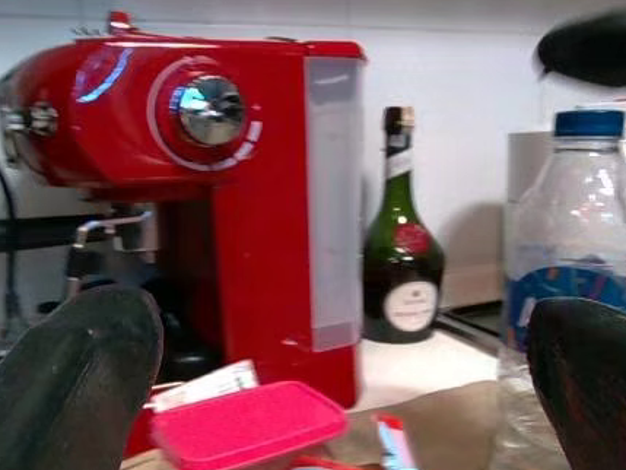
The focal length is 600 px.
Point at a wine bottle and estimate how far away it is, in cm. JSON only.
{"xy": [404, 260], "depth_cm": 57.8}
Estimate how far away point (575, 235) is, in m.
0.255
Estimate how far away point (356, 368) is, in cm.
45.6
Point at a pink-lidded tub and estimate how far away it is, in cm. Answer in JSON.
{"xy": [250, 431], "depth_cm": 28.4}
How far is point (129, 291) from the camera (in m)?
0.090
